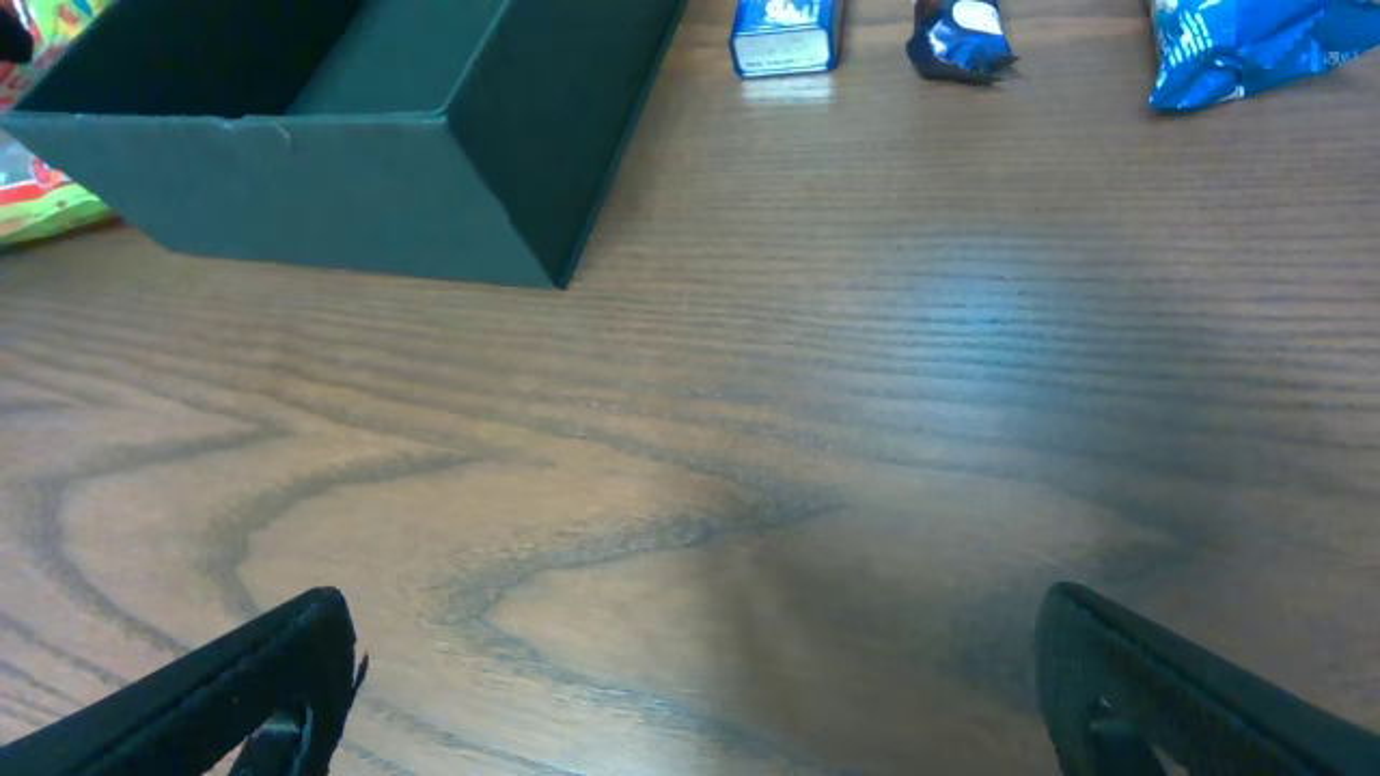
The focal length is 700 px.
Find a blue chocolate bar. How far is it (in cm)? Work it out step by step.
Location: (783, 42)
Edges: (732, 38), (837, 38)
Apparent size = 837 - 732 = 105 px
Real size ≈ 4.0 cm
Distance from the camera = focal length · real size / apparent size = 700 · 4.0 / 105 = 26.7 cm
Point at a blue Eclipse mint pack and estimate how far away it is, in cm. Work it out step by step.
Location: (956, 50)
Edges: (908, 42), (1008, 42)
Apparent size = 1008 - 908 = 100 px
Real size ≈ 3.2 cm
Distance from the camera = focal length · real size / apparent size = 700 · 3.2 / 100 = 22.4 cm
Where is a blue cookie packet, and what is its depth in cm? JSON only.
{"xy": [1243, 46], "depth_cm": 19.7}
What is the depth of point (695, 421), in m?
0.212
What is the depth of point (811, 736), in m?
0.164
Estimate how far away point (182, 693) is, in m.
0.067
